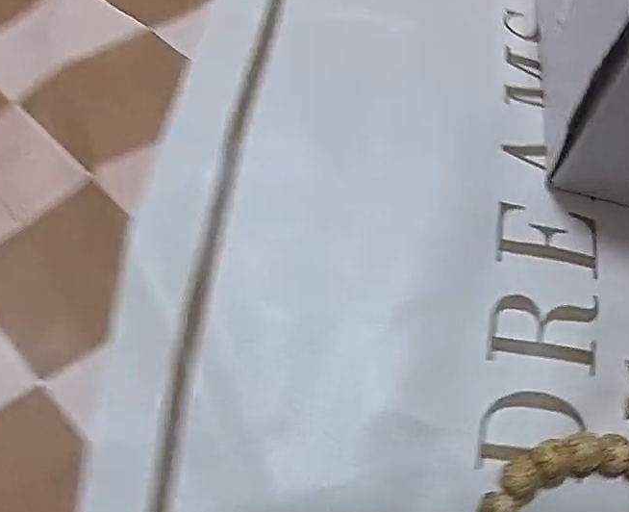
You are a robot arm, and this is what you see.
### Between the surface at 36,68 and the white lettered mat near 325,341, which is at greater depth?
surface at 36,68

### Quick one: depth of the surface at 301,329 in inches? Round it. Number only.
6

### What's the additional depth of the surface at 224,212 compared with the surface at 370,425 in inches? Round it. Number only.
1

